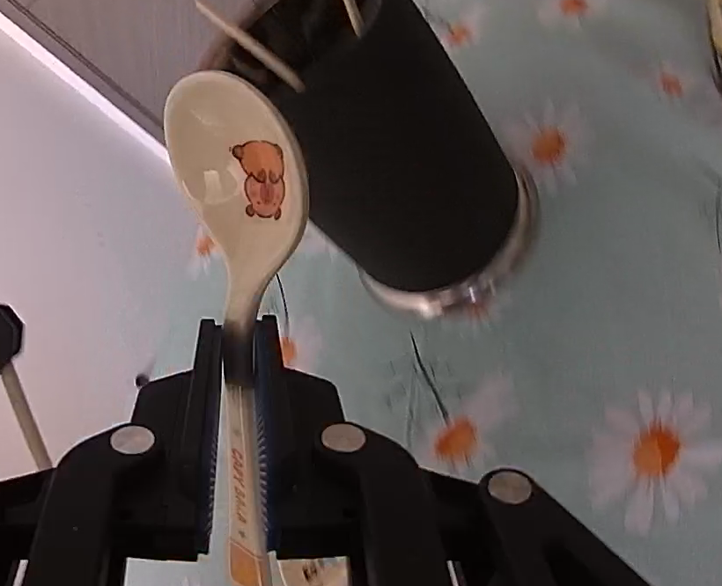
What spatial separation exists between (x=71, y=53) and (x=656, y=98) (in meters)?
1.57

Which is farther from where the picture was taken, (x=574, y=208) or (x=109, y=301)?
(x=109, y=301)

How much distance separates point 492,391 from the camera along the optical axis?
0.861 ft

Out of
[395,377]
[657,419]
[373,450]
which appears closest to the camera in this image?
[373,450]

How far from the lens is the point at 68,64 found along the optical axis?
1345mm

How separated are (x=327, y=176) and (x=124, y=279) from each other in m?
1.55

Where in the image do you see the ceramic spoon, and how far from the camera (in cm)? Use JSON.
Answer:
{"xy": [239, 165], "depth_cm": 11.8}

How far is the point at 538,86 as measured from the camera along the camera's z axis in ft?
1.08

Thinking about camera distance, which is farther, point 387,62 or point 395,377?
point 395,377

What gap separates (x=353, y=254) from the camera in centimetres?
28.4

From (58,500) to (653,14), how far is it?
39.3 centimetres

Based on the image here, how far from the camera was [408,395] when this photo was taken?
11.30 inches

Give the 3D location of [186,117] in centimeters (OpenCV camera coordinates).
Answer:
(-4.1, -4.1, 11.8)

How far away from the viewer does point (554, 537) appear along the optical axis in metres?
0.07

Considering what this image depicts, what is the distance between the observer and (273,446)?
8.0 centimetres

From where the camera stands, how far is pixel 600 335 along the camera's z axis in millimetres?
245

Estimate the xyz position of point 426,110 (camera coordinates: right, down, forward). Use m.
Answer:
(0.028, -0.071, 0.207)

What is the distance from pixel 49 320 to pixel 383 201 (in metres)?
1.43
